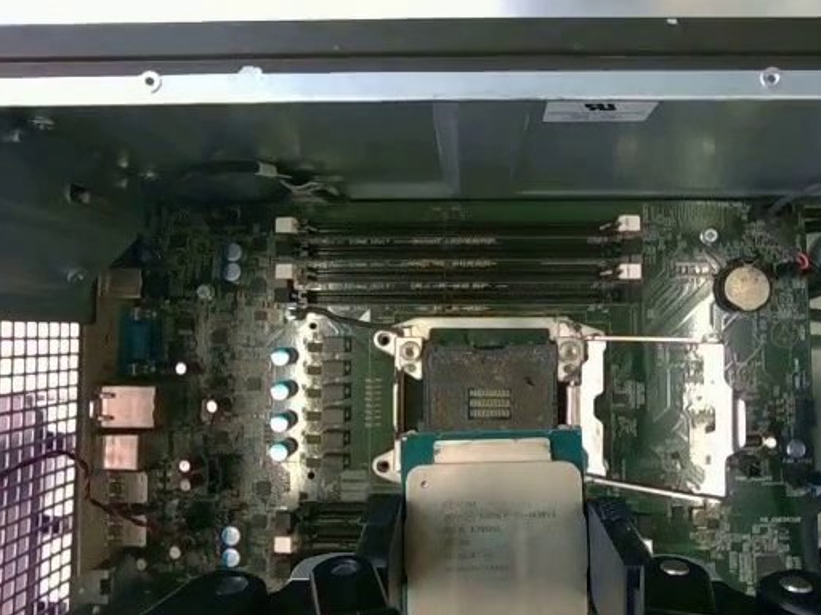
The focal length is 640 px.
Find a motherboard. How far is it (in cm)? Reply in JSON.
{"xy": [300, 335], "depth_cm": 28.6}
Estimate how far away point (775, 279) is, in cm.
28.4
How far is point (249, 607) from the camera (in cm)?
10.1
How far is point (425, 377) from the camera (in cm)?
28.0
